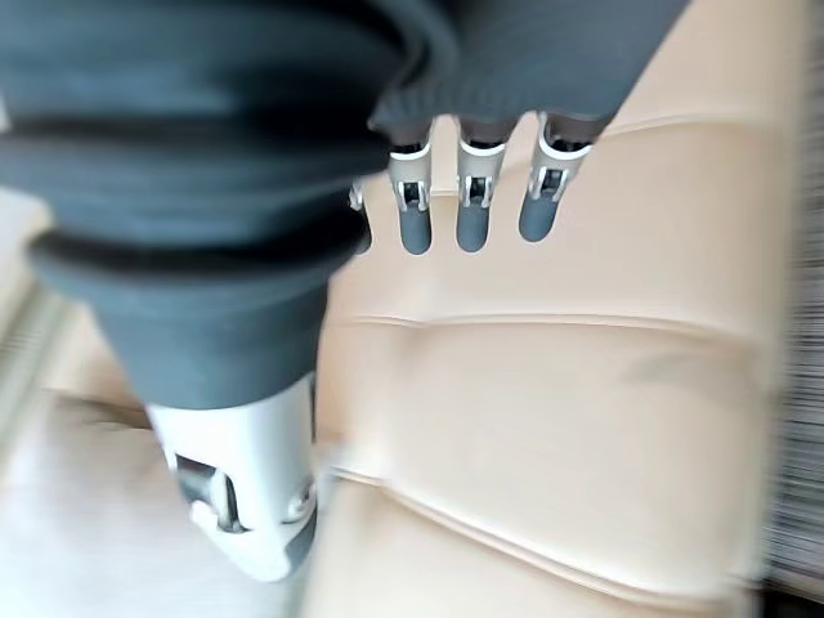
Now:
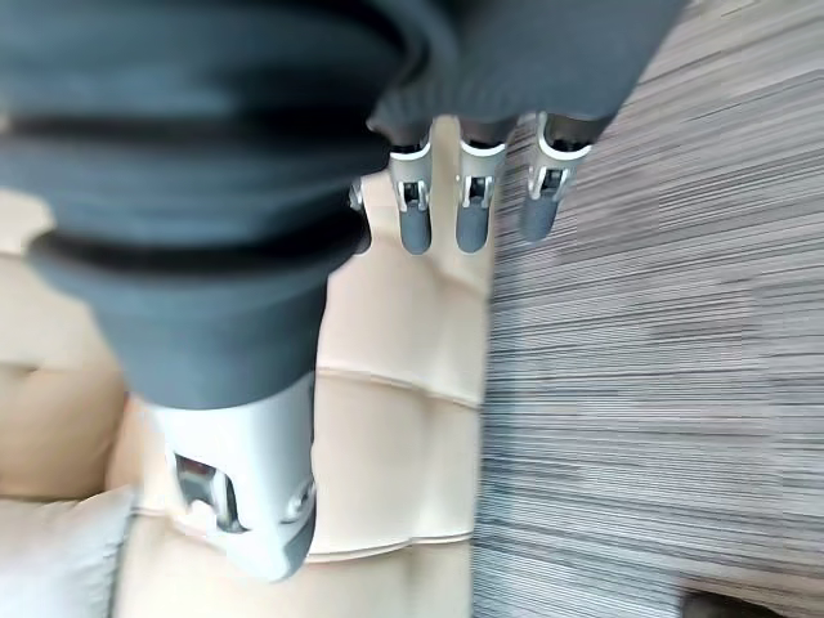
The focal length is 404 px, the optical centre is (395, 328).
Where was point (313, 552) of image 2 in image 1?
[681, 593]
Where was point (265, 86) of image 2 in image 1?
on the gripper
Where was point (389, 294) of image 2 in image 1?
[760, 220]
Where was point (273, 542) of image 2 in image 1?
on the gripper
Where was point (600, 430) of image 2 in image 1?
out of view
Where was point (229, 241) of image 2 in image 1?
on the gripper
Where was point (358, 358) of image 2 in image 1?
[724, 310]
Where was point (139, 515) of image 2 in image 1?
[341, 483]
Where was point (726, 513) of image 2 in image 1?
out of view
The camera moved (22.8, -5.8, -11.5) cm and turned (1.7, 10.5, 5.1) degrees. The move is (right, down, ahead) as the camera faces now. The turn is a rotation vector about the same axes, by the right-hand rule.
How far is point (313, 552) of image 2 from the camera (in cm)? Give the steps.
Match in image 1: (681, 593)
Lens distortion: small
Corrected for the turn = (681, 593) rotated by (-1.7, -10.5, -5.1) degrees = (605, 560)
Parallax in x = 605 − 313 = 292 px
Pixels from centre = 605 − 395 = 210 px
Depth = (focal length × move right − pixels from centre × move ahead) / parallax = (404 × 22.8 − 210 × (-11.5)) / 292 = (9211.2 − (-2415)) / 292 = 11626.2 / 292 = 39.8 cm
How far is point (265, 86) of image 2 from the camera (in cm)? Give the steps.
Match in image 1: it moves with the camera, so can't triangulate
Depth ≈ 4.5 cm
